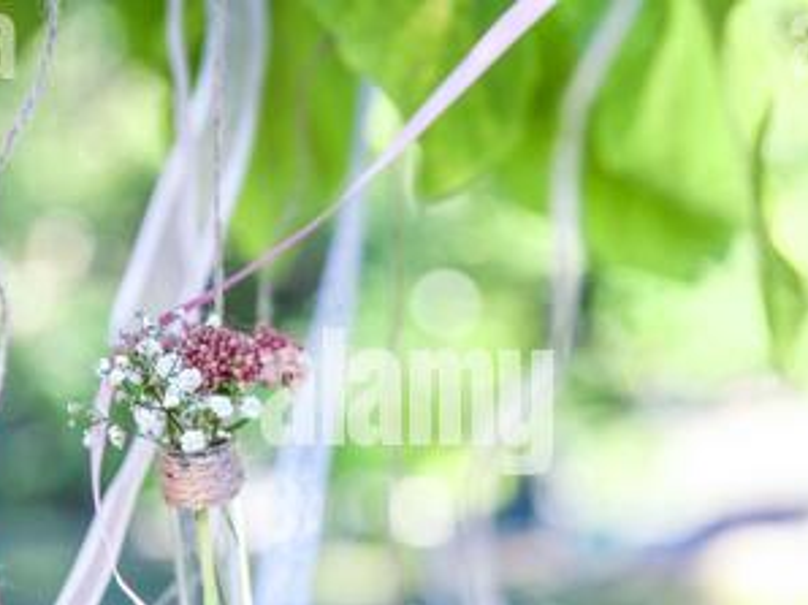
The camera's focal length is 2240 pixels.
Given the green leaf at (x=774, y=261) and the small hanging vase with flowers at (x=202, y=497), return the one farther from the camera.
green leaf
